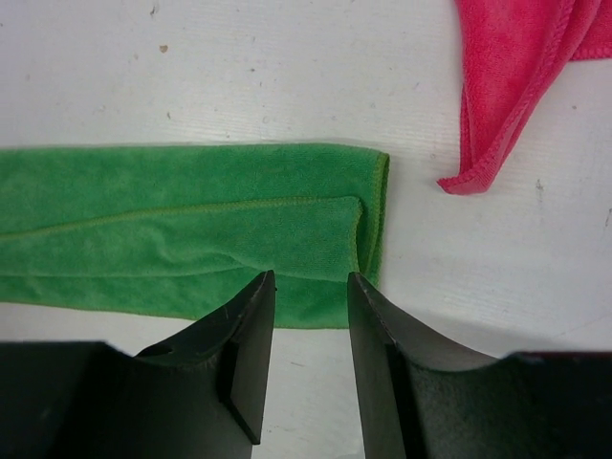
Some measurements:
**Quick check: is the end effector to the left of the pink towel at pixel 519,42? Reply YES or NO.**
YES

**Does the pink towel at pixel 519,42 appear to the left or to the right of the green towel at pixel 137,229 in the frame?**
right

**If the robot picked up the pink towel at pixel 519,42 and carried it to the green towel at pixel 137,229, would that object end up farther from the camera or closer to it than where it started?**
farther

